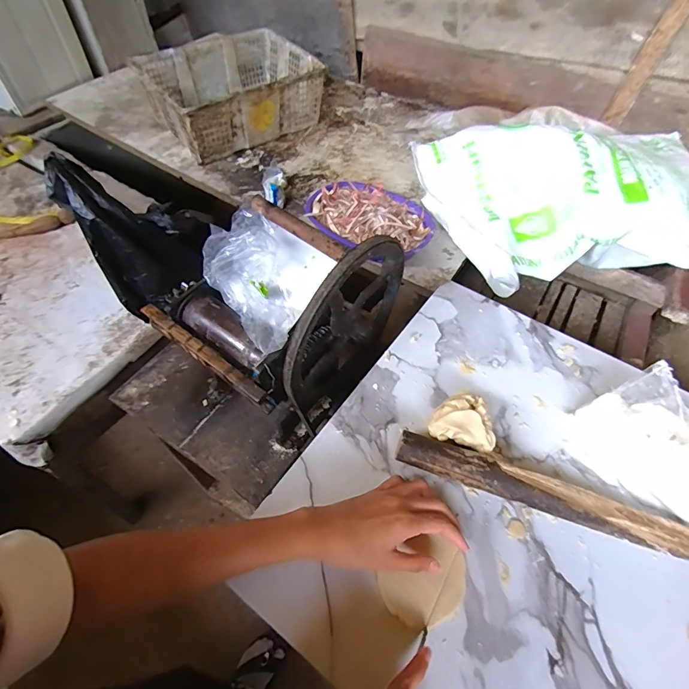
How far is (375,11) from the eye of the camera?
1.318 meters

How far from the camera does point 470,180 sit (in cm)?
93.9

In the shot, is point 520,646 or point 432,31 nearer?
point 520,646

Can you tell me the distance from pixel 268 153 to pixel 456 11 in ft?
2.308

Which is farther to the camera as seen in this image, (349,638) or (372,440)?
(372,440)

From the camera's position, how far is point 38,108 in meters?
1.237

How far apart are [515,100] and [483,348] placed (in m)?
1.119

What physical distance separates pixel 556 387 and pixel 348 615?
0.361 m

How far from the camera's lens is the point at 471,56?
1.276 meters

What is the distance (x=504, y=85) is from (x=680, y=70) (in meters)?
0.446

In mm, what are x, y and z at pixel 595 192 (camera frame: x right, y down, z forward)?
(523, -317, 833)

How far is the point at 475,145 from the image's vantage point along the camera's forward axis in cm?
92.9

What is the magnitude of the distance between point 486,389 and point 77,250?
3.255 feet

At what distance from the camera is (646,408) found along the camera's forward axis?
1.382 ft

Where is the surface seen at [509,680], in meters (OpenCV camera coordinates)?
(0.141, 0.286, 0.340)

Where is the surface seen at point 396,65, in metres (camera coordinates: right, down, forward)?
(0.182, -0.969, 1.388)

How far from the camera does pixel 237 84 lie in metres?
1.372

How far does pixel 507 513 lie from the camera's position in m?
0.420

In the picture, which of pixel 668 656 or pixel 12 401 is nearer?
pixel 668 656

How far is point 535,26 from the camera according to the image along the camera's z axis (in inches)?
44.72

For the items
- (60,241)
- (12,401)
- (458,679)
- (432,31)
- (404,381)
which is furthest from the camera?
(432,31)

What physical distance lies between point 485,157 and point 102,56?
1419 mm

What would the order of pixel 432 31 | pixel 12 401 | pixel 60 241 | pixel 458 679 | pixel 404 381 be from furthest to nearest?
pixel 432 31 > pixel 60 241 > pixel 12 401 > pixel 404 381 > pixel 458 679
